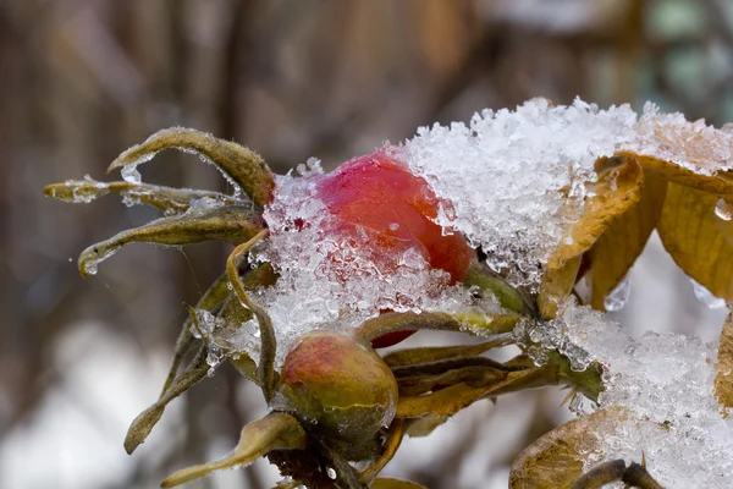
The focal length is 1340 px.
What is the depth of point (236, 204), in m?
0.137
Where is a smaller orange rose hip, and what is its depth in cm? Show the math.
Pixel: (339, 385)
Opposite edges: (287, 353), (391, 418)
Span in the image = √((391 - 287)² + (418 - 353)²) = 123 px
True span ≈ 1.1 cm
Distance from the camera = focal length · true span / span in the image = 1340 · 1.1 / 123 = 12.0 cm
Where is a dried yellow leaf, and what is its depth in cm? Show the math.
Pixel: (590, 226)
Opposite edges: (540, 312), (633, 157)
Span in the image = √((633 - 540)² + (312 - 157)²) = 181 px
True span ≈ 1.8 cm
Distance from the camera = focal length · true span / span in the image = 1340 · 1.8 / 181 = 13.3 cm
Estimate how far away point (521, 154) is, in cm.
14.1
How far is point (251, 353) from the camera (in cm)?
12.6
